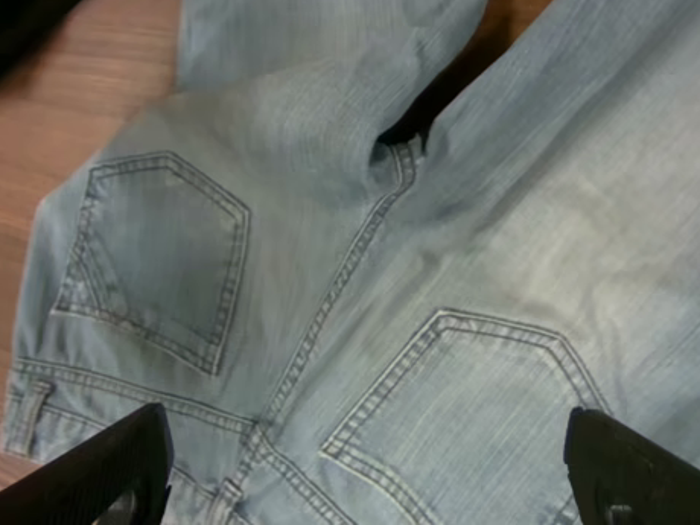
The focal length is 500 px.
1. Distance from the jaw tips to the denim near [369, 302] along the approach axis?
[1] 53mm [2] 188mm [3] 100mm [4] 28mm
[2] 188mm
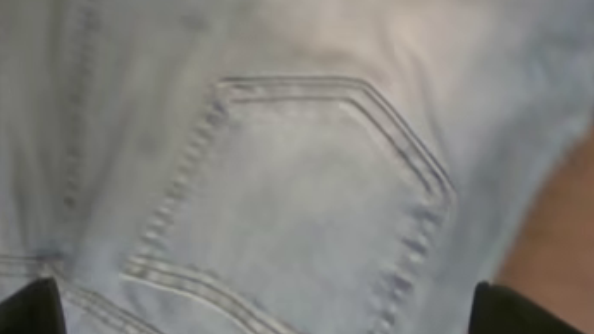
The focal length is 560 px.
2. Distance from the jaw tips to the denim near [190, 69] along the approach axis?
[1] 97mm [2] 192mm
[2] 192mm
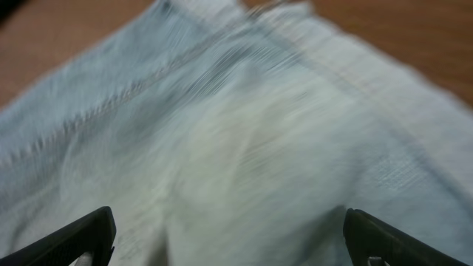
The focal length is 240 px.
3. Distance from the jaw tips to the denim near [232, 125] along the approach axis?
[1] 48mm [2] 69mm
[2] 69mm
